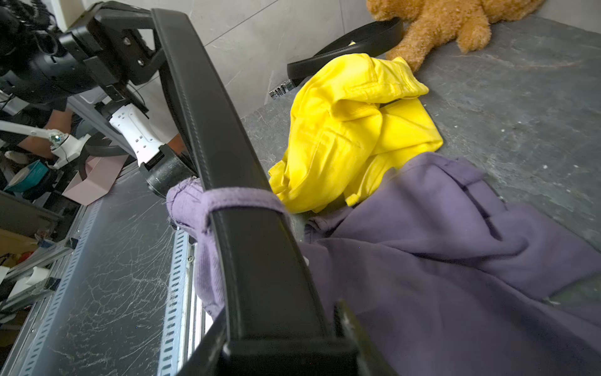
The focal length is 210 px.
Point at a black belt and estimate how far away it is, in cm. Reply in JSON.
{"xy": [376, 37], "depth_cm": 40.1}
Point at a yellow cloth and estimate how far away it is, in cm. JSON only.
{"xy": [351, 138], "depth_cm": 35.7}
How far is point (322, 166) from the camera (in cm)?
32.7
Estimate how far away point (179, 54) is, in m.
0.140
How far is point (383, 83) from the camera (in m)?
0.348
